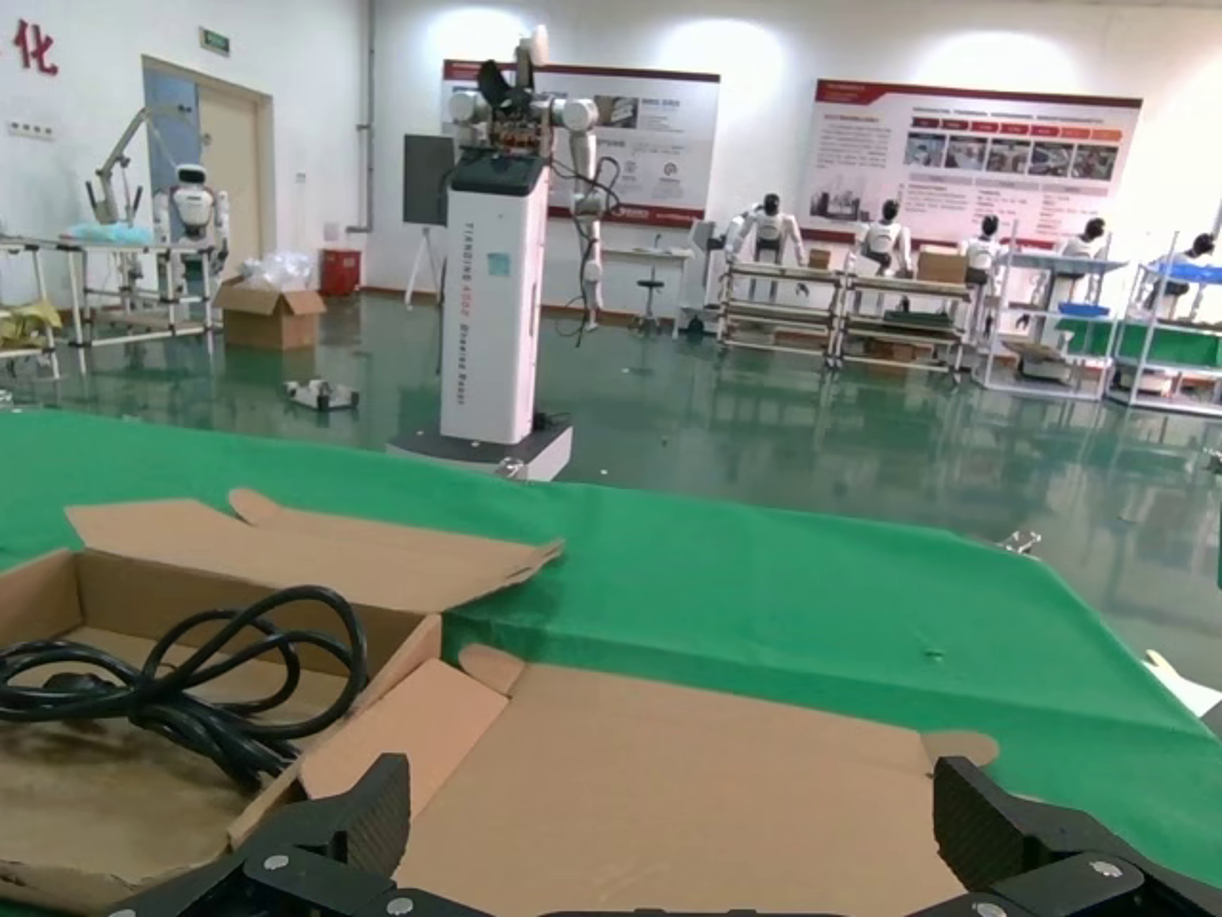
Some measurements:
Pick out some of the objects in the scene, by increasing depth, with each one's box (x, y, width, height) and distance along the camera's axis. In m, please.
open cardboard box: [0, 491, 561, 422]; 0.328 m
brown cardboard carton: [300, 653, 695, 264]; 0.340 m
black cable: [0, 586, 367, 203]; 0.351 m
white wheeled robot: [388, 29, 231, 451]; 2.593 m
brown cardboard carton: [216, 281, 111, 69]; 5.255 m
humanoid robot: [153, 164, 76, 132]; 5.426 m
green exit sign: [200, 27, 31, 30]; 5.845 m
metal shelf rack: [974, 250, 154, 151]; 5.891 m
humanoid robot: [1031, 218, 76, 90]; 5.894 m
wall poster: [800, 80, 342, 166]; 5.971 m
humanoid robot: [959, 214, 43, 73]; 6.026 m
brown cardboard carton: [916, 250, 52, 35]; 6.151 m
humanoid robot: [859, 201, 52, 74]; 6.253 m
humanoid robot: [726, 193, 82, 109]; 6.266 m
wall poster: [441, 61, 279, 166]; 6.438 m
red box: [321, 248, 40, 48]; 7.010 m

